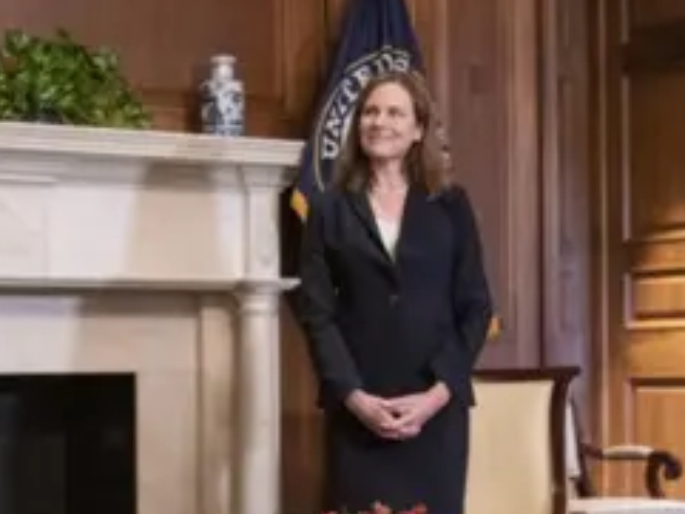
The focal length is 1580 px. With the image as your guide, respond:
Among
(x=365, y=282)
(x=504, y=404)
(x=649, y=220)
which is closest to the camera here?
(x=365, y=282)

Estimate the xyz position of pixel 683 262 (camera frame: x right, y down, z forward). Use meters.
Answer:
(1.63, 0.04, 7.99)

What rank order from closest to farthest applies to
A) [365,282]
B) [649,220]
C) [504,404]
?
[365,282] < [504,404] < [649,220]

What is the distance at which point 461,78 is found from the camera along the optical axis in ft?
20.2

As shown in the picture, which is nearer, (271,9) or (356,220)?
(356,220)

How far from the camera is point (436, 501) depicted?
367 cm

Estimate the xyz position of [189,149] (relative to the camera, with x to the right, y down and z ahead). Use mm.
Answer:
(-499, -352, 5166)

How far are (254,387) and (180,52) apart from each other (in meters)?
1.20

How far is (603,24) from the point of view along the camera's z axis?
335 inches

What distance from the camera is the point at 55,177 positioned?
5.01m

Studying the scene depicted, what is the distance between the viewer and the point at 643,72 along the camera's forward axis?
27.2 feet

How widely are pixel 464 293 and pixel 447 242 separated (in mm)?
133

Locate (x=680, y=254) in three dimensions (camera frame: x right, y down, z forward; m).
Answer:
(1.62, 0.00, 8.01)

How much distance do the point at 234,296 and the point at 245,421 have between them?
431mm

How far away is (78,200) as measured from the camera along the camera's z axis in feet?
16.7

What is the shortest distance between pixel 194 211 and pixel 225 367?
55 centimetres

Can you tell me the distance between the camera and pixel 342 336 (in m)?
3.71

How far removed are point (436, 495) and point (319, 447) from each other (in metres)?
2.00

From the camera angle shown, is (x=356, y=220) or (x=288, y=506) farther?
(x=288, y=506)

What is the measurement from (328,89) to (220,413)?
119 cm

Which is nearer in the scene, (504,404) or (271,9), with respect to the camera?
(504,404)

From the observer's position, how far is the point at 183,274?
5260 millimetres

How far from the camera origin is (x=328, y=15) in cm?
580
